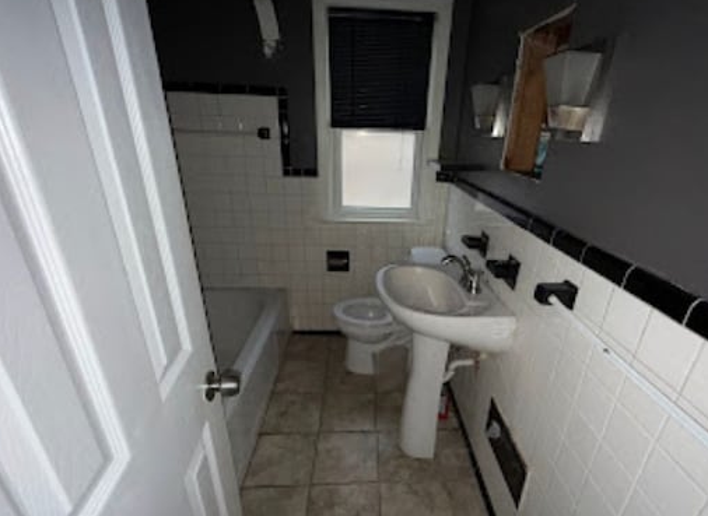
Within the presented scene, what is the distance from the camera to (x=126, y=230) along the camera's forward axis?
1.84ft

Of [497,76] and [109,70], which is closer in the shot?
[109,70]

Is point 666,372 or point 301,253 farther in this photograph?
point 301,253

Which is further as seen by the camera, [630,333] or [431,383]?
[431,383]

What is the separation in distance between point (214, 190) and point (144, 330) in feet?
6.15

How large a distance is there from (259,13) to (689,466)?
229 cm

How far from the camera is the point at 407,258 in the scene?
2259 mm

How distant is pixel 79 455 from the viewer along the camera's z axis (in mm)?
441

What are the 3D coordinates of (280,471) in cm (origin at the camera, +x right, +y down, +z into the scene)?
(-32, 96, 161)

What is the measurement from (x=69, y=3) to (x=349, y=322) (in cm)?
177

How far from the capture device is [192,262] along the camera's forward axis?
30.9 inches

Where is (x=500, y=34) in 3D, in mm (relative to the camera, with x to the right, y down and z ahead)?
(608, -908, 1515)

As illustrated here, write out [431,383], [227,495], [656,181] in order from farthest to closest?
[431,383] > [227,495] > [656,181]

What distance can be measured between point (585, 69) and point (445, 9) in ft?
4.71

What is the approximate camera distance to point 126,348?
53 centimetres

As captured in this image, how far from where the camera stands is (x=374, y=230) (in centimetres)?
237

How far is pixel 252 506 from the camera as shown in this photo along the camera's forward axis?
1.47 metres

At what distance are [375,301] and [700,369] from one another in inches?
72.0

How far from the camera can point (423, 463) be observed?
161 cm

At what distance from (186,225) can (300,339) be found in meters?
1.98

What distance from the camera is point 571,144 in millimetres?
962

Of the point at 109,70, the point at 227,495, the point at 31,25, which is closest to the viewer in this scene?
the point at 31,25

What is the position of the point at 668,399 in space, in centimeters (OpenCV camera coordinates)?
(57, 26, 60)
